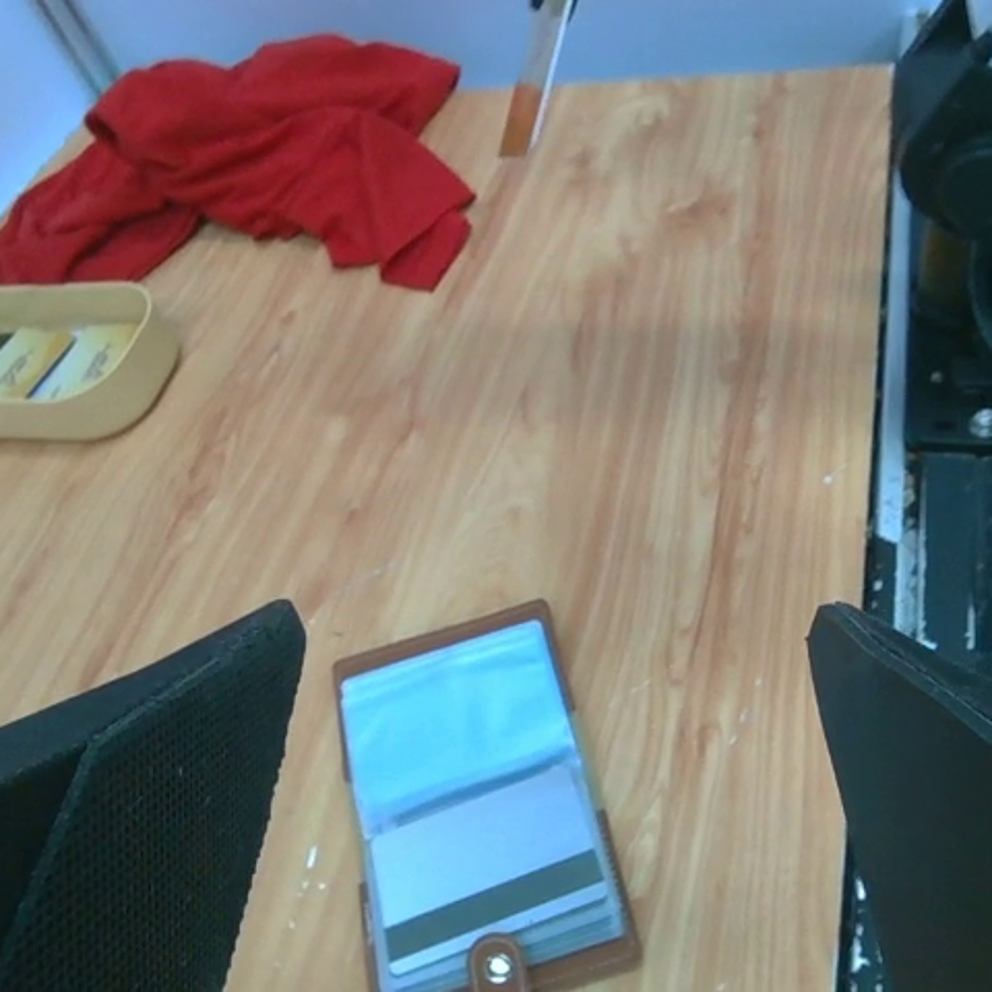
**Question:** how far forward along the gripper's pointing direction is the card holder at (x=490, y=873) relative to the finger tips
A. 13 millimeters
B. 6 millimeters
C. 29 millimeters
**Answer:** C. 29 millimeters

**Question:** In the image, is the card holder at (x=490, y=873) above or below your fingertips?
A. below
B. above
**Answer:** A. below

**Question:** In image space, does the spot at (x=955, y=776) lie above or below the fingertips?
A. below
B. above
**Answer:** A. below

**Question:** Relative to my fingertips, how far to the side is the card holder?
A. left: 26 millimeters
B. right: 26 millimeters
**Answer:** A. left: 26 millimeters

